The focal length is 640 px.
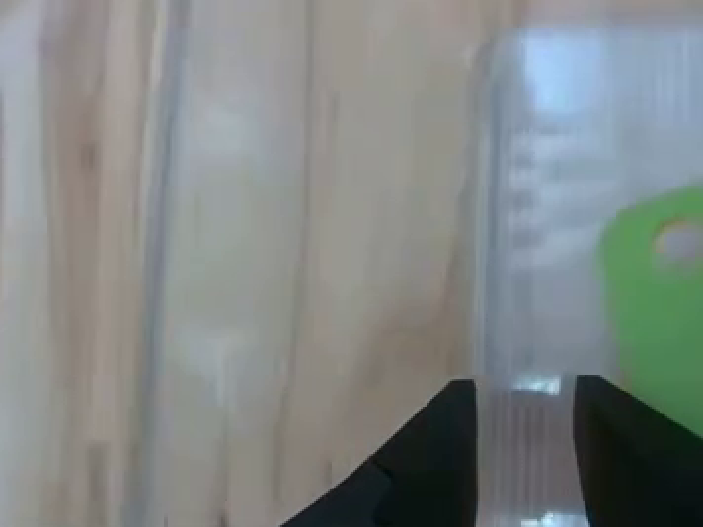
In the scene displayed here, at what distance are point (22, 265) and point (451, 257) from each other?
16.0cm

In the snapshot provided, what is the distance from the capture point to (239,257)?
0.685 ft

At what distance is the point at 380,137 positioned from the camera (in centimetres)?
19.3

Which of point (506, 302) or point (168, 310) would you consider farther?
point (168, 310)

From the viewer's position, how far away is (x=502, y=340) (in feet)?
0.55

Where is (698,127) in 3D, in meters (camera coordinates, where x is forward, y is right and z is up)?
(0.153, 0.088, 0.035)

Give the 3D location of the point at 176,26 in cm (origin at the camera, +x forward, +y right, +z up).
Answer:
(23.5, -5.8, 8.1)

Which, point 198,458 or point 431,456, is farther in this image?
point 198,458

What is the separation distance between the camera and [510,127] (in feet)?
0.58

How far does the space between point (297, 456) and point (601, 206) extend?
0.367ft

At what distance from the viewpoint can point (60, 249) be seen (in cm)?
24.3

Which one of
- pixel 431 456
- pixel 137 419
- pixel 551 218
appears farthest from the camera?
pixel 137 419

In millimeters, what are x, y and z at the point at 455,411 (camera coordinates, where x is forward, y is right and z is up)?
(89, 15, -21)

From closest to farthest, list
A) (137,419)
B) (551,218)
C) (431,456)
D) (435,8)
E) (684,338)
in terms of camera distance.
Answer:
1. (431,456)
2. (684,338)
3. (551,218)
4. (435,8)
5. (137,419)

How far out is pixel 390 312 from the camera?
18.3cm

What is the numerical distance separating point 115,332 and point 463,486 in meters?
0.17

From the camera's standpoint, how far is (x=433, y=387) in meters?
0.17

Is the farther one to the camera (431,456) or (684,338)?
(684,338)

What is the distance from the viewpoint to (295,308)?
197mm

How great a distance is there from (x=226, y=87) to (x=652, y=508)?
192 mm

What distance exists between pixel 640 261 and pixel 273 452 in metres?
0.12

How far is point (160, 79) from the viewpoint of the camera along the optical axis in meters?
0.23
